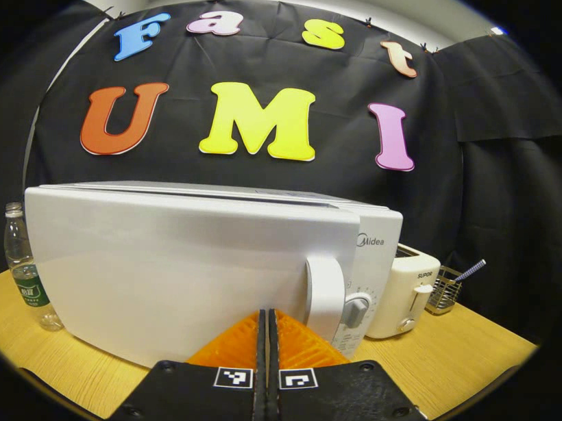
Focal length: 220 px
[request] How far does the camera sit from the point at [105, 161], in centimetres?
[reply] around 50 centimetres
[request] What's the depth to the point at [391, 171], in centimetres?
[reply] around 66 centimetres
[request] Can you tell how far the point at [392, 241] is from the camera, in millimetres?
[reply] around 181 millimetres
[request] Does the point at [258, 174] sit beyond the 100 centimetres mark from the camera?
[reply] no
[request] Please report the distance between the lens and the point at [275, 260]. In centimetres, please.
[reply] around 14 centimetres
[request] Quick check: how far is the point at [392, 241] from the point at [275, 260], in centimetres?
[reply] around 11 centimetres
